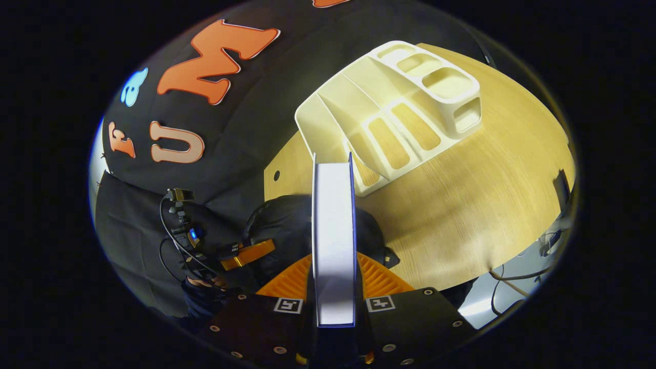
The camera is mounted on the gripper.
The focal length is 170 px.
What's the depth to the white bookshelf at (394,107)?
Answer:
36 cm
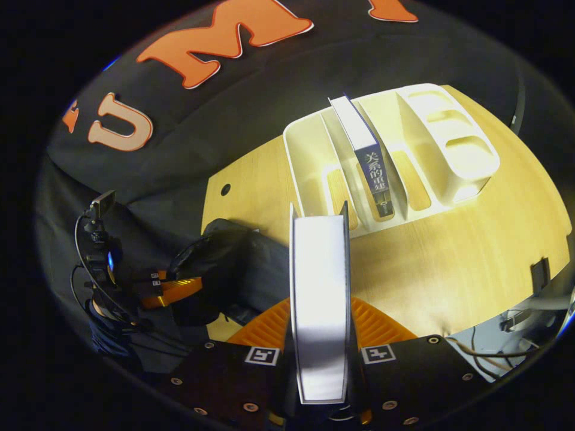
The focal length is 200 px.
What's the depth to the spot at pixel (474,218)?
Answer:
23 cm
